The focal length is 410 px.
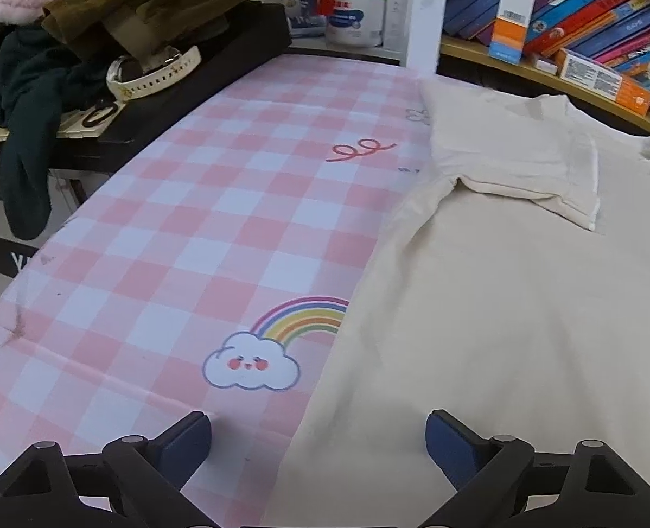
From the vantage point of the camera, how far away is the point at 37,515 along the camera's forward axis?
0.049 metres

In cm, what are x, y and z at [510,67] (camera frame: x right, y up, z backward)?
(23.7, 26.3, -44.4)

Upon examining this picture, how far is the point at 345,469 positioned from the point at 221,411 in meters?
0.056

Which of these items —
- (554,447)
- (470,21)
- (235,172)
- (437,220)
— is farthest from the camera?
(470,21)

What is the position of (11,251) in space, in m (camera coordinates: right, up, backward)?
(-0.751, 0.060, -0.765)

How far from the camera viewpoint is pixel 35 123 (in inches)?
11.67

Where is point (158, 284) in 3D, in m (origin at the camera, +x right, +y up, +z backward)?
(-0.088, -0.009, -0.203)

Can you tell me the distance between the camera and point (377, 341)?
18.0 cm

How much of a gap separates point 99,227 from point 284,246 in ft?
0.415

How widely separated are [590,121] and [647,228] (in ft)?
0.693

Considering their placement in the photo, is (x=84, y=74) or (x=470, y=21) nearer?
(x=84, y=74)

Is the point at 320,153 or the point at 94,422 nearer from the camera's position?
the point at 94,422

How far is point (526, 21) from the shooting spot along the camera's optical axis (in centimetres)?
38.7

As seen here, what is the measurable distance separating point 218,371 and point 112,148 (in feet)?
0.845

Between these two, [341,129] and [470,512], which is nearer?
[470,512]

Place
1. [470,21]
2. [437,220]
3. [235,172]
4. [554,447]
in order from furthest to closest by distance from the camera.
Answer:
[470,21] > [235,172] > [437,220] > [554,447]

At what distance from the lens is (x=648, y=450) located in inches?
5.39

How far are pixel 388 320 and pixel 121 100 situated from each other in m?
0.342

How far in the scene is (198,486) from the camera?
131 mm

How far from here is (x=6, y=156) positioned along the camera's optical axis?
0.307 m

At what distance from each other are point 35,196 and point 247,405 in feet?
1.064

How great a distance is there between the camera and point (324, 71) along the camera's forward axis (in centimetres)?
44.7

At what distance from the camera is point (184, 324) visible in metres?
0.185
